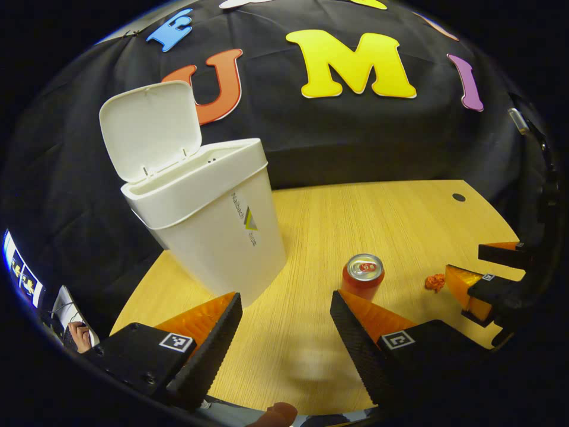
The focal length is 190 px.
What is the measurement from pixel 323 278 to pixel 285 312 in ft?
0.36

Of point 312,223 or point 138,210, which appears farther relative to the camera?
point 312,223

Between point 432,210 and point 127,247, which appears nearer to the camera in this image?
point 432,210

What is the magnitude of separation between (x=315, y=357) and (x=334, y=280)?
0.577ft

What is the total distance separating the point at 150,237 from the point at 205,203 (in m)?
0.76

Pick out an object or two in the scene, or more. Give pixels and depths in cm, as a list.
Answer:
- garbage bin (207,207): 20.3 cm

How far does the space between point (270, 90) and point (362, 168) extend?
0.40 metres

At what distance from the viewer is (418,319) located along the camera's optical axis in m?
0.22

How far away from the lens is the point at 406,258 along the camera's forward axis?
13.59 inches

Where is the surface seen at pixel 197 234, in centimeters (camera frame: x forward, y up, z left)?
(20.1, -2.7, 10.1)

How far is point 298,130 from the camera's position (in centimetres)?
49.9

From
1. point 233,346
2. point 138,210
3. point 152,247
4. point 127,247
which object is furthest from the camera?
point 152,247

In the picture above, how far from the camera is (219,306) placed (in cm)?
11.0

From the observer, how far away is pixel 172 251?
0.671ft

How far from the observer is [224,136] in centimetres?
53.3

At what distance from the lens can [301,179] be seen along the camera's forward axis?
626mm

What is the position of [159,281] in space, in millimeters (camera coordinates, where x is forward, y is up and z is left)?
(387, -200, 328)

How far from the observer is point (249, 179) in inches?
9.87
